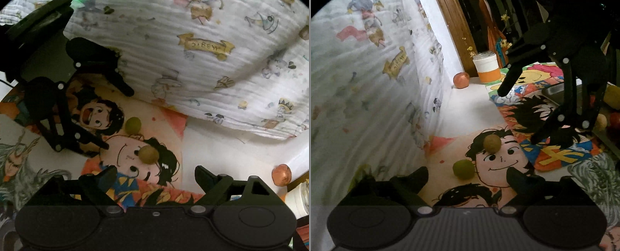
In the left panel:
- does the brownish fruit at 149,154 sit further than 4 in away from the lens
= Yes
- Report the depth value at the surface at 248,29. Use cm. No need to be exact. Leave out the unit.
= 11
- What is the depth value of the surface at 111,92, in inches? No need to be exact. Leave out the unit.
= 10
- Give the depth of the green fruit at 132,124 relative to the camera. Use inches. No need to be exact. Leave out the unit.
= 9
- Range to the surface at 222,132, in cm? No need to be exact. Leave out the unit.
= 29
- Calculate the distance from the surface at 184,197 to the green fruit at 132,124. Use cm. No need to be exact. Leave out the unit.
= 14
